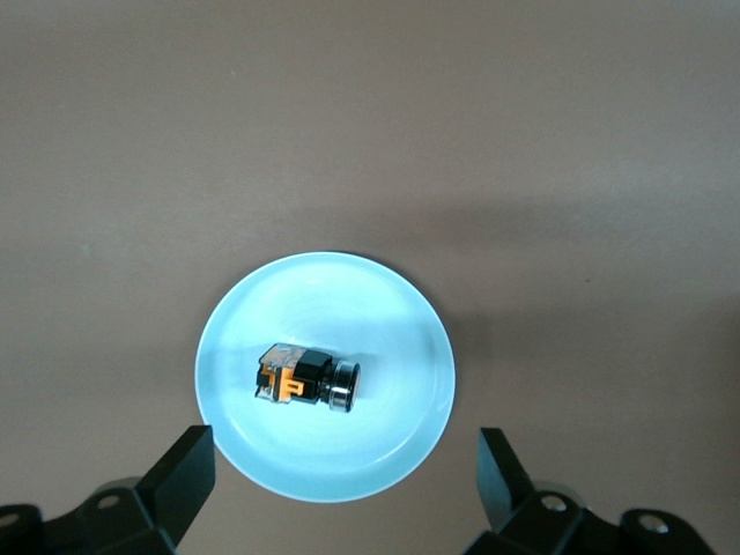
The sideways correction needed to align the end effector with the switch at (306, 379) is 34mm left.
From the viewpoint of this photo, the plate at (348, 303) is 325mm away.
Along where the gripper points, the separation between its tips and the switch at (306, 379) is 132mm.
